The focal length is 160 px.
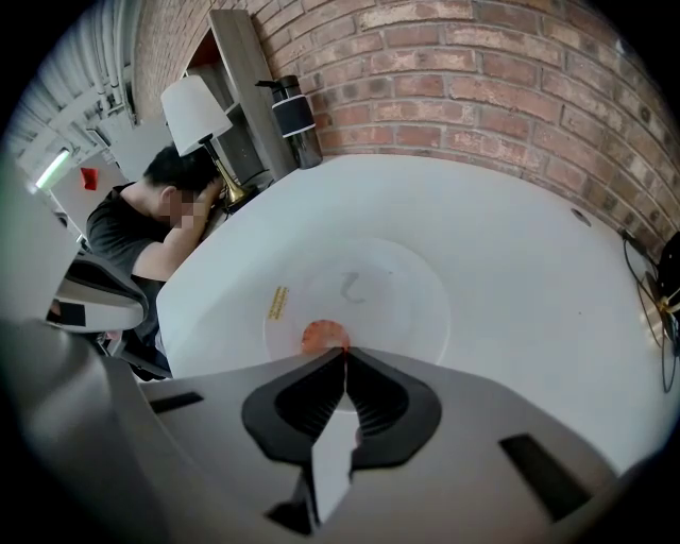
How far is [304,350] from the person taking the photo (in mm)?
116

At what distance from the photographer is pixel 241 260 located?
20.3 cm

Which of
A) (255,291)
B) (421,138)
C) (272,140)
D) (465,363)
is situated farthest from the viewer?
(272,140)

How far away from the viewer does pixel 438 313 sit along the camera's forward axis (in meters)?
0.11

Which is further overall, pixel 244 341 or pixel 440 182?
pixel 440 182

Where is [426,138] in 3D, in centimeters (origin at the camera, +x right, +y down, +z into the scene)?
(18.9, -30.1, 28.3)

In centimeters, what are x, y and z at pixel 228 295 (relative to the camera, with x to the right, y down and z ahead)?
(-13.9, 3.2, 16.7)

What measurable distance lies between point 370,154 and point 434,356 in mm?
474

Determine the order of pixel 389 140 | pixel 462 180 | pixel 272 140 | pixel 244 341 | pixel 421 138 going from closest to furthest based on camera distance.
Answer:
pixel 244 341
pixel 462 180
pixel 421 138
pixel 389 140
pixel 272 140

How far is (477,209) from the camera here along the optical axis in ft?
0.57

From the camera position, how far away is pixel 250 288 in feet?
0.55

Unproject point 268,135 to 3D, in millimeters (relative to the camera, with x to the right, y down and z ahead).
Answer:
(-222, -392, 360)

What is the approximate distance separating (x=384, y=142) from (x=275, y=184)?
11.95 inches

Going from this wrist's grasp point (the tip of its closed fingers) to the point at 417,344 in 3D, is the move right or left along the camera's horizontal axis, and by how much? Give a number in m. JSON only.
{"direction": "right", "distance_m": 0.057}

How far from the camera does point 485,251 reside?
0.14 meters

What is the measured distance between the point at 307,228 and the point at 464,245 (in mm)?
192

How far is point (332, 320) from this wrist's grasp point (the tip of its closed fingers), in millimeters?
21

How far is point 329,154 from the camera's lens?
17.50 inches

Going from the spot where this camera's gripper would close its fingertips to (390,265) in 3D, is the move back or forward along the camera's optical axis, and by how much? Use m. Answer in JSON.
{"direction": "forward", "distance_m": 0.034}

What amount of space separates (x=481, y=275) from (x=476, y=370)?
0.08 m

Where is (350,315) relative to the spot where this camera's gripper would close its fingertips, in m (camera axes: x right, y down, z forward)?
(0.011, -0.017, 0.016)

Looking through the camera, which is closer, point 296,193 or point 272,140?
point 296,193

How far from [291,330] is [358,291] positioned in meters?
0.06

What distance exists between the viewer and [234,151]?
0.48 metres

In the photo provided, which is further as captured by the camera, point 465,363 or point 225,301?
point 225,301

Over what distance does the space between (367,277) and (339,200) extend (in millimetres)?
161

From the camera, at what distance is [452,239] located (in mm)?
153
